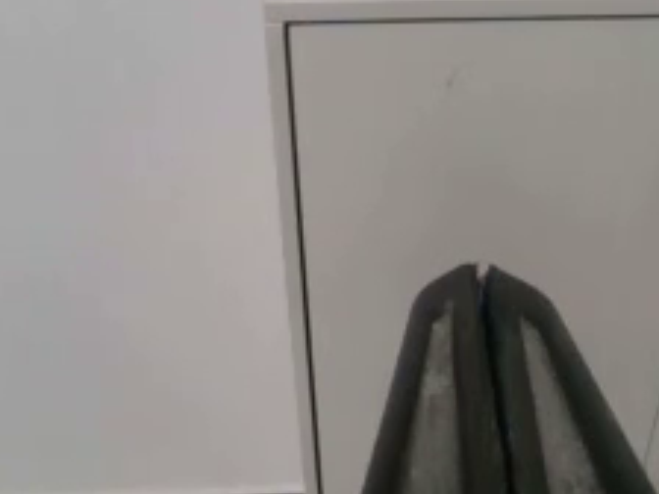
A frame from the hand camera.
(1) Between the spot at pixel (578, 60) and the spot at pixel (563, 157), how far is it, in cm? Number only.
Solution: 6.1
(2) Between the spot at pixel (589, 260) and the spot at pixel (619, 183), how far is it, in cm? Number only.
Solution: 5.8
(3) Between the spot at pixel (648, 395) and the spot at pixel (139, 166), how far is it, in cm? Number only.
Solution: 49.8
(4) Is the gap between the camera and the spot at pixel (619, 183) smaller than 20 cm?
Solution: No.
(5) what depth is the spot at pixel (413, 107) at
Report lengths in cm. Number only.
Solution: 55.0
